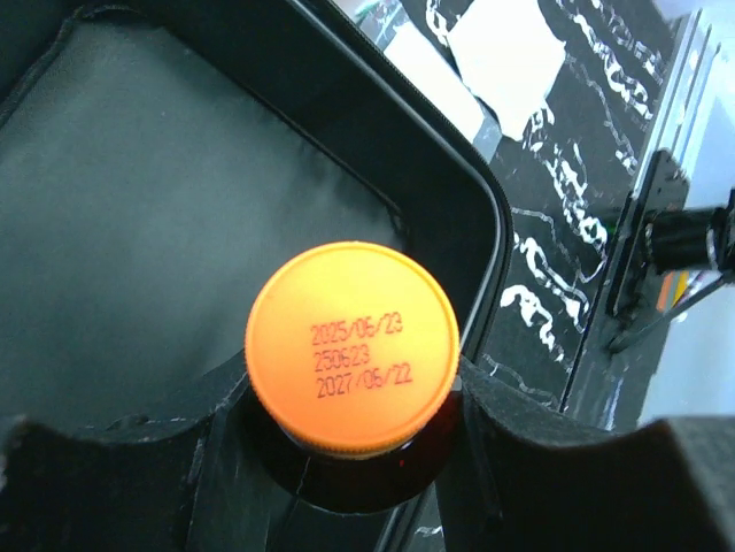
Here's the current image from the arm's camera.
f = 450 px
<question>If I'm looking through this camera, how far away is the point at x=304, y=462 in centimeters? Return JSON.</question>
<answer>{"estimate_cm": 9.2}</answer>
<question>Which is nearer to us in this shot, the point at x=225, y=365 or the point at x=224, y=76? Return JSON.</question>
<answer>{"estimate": "point at x=225, y=365"}</answer>
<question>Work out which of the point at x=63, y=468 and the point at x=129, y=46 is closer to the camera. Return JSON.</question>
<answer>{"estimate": "point at x=63, y=468"}</answer>
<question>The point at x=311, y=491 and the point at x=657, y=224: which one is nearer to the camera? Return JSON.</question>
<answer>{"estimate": "point at x=311, y=491"}</answer>
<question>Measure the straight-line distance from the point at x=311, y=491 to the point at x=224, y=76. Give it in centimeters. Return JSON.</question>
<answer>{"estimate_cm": 21.3}</answer>
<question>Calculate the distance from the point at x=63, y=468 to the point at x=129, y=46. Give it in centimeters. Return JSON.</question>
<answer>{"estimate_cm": 22.7}</answer>
